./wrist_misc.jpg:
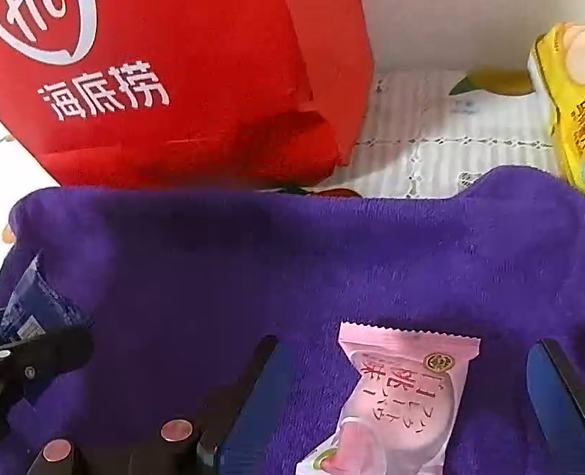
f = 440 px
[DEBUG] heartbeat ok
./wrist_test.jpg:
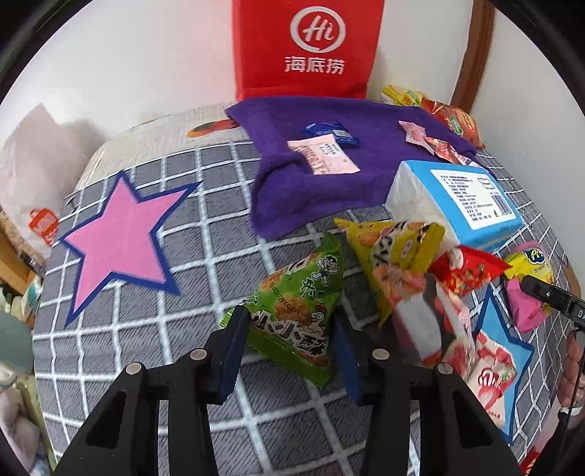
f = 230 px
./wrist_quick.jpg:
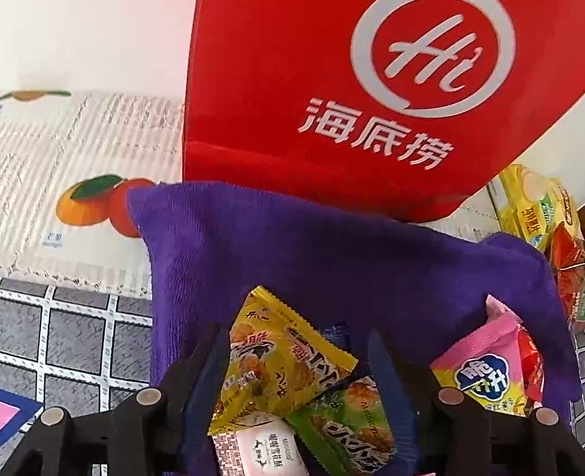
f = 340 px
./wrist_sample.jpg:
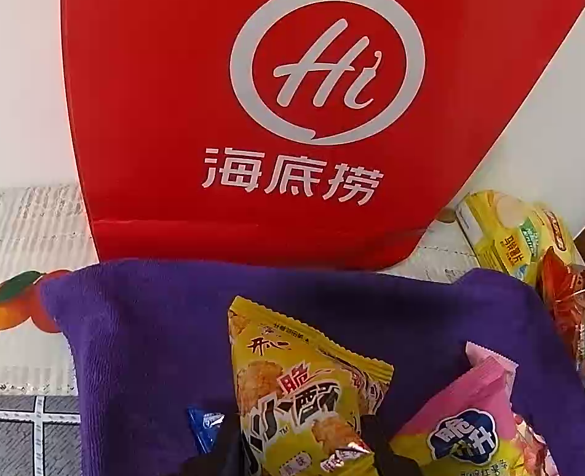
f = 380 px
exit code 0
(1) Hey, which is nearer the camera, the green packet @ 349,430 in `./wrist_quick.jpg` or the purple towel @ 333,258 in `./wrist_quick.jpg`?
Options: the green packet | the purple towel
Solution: the green packet
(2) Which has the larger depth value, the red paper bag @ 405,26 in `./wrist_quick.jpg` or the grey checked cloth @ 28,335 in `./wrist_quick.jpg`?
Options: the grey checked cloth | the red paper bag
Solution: the grey checked cloth
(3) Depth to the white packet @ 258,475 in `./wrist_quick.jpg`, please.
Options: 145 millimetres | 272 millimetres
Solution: 145 millimetres
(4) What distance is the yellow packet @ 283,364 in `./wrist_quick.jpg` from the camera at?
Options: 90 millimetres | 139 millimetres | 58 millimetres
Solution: 139 millimetres
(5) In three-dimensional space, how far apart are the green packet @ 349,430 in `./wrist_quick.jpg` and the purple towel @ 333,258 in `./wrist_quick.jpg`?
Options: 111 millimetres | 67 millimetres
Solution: 111 millimetres
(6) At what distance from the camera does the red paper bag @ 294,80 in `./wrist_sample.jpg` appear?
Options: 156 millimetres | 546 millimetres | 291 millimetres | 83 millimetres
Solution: 156 millimetres
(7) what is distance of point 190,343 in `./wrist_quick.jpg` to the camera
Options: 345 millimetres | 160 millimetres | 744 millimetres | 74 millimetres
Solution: 160 millimetres
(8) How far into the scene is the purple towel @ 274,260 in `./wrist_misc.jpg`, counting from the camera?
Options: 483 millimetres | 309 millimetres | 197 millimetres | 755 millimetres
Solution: 197 millimetres
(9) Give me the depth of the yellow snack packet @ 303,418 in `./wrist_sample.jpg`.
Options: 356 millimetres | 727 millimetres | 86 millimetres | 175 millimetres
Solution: 86 millimetres
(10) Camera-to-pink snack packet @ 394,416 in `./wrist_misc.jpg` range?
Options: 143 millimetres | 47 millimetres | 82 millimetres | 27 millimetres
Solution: 143 millimetres
